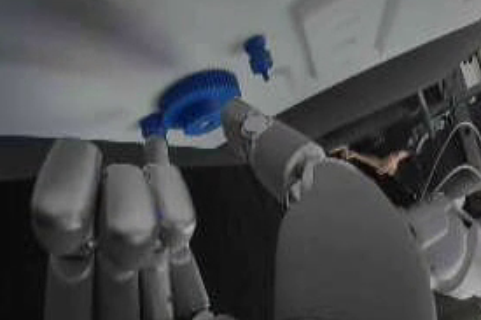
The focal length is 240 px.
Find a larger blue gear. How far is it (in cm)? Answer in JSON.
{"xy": [193, 105], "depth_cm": 15.9}
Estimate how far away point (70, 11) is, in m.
0.071
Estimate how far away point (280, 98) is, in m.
0.245
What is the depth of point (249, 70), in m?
0.168
